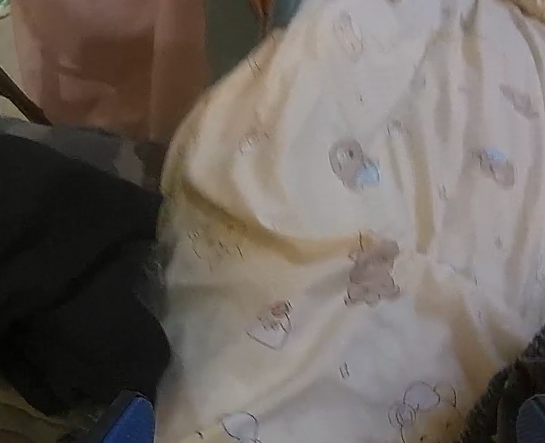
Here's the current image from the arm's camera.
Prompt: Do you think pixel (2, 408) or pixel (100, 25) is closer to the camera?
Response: I'd say pixel (2, 408).

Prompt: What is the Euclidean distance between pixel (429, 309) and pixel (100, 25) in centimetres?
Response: It comes to 55.3 cm.

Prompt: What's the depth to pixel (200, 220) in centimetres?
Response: Roughly 34.2 cm.

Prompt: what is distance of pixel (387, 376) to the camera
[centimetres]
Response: Looks like 26.1 cm.

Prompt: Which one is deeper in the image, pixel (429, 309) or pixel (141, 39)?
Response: Pixel (141, 39) is further.

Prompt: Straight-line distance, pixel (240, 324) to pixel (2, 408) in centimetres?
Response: It's about 18.7 cm.

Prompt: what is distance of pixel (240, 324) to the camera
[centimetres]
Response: The camera is 26.5 cm from pixel (240, 324).

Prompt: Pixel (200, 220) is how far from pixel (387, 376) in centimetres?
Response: My estimate is 18.7 cm.

